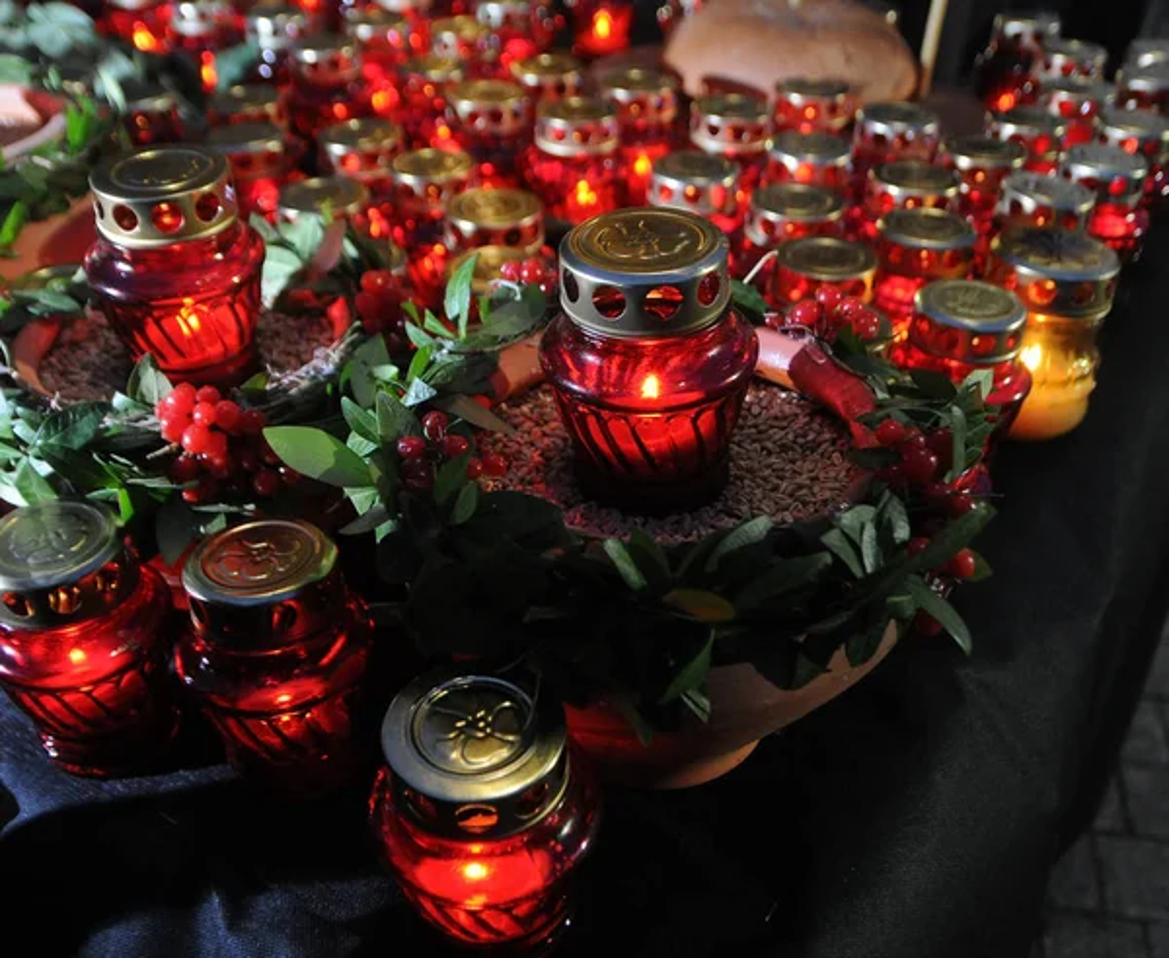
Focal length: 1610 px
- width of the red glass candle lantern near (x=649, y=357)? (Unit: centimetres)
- 8.5 cm
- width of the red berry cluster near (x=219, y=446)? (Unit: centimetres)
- 4.8 cm
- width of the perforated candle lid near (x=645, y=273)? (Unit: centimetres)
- 6.3 cm
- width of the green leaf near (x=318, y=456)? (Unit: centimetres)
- 1.8 cm
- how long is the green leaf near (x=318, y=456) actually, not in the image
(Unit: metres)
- 0.048 m
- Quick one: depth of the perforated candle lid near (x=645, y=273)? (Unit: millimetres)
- 605 mm
